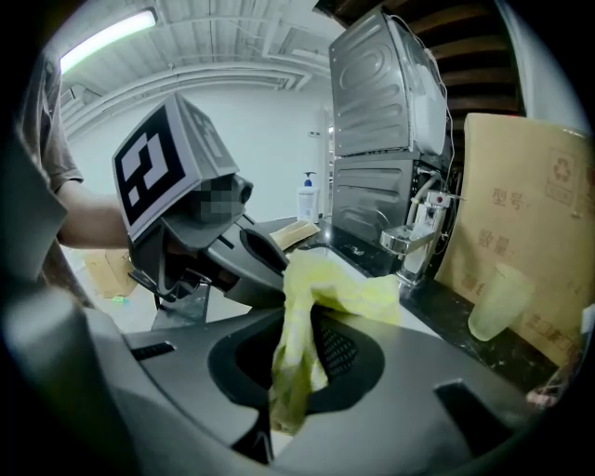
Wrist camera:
Quick one: depth of point [261, 270]? 0.10 m
Report the point-to-point distance between point [259, 215] and point [261, 270]. 2.15 m
Figure out whether point [266, 147] or point [362, 173] is nearer the camera. point [362, 173]
Which has the larger depth value, point [259, 215] or point [253, 153]? point [259, 215]
